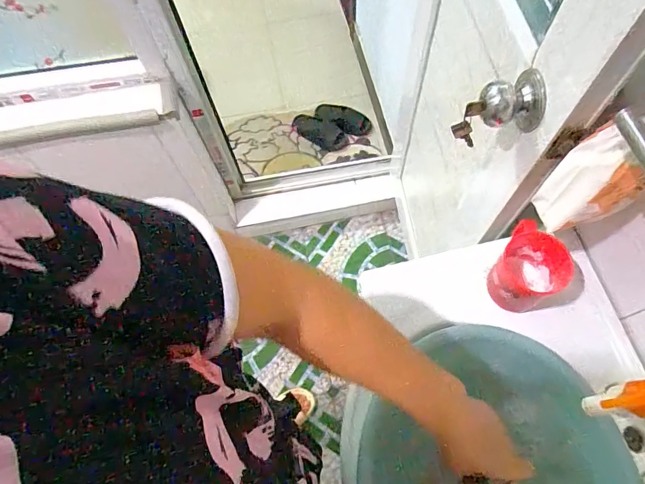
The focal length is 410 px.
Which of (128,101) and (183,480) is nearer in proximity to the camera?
(183,480)

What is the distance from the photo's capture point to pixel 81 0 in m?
0.781

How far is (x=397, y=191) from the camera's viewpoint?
1391 mm

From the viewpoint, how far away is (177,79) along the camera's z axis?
951 mm

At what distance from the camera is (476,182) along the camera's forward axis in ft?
4.290

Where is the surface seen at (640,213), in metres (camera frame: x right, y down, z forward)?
(0.413, -0.038, 0.502)

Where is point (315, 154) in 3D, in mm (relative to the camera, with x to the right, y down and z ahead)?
(-23, -359, 1681)

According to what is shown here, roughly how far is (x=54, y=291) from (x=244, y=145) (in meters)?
1.580

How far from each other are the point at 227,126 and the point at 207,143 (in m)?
0.600

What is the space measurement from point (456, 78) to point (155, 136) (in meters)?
0.873

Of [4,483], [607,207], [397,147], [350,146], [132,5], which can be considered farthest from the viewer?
[350,146]

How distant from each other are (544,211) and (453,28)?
0.831 meters

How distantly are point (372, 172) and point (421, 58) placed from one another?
0.388 meters

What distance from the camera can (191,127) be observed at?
1064 mm

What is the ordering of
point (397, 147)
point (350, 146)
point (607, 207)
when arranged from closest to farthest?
point (607, 207)
point (397, 147)
point (350, 146)

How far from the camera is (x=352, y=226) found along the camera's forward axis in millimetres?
1455

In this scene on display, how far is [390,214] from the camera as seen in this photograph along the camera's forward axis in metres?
1.433

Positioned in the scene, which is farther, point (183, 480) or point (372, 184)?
point (372, 184)

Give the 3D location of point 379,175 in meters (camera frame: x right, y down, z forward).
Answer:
(0.202, -0.230, 1.404)

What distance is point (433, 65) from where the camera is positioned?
3.967ft

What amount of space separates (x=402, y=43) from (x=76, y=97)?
2.918 ft

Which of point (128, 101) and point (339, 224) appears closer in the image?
point (128, 101)

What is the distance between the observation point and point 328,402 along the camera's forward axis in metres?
0.334
